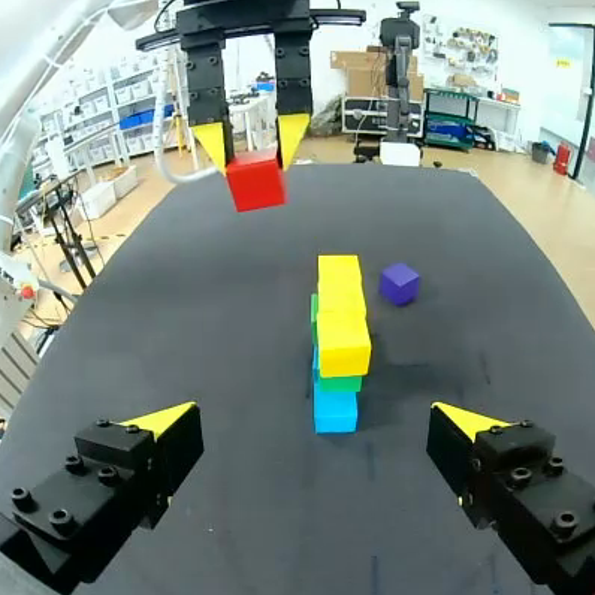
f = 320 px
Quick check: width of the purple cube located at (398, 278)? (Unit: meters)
~0.044 m.
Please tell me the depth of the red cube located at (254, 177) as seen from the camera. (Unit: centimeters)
~17.4 cm.
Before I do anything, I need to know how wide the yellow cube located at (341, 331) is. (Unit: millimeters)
~29 mm.
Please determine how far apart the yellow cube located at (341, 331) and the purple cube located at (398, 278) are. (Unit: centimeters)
~15.2 cm.
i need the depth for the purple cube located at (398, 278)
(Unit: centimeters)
~32.0 cm.
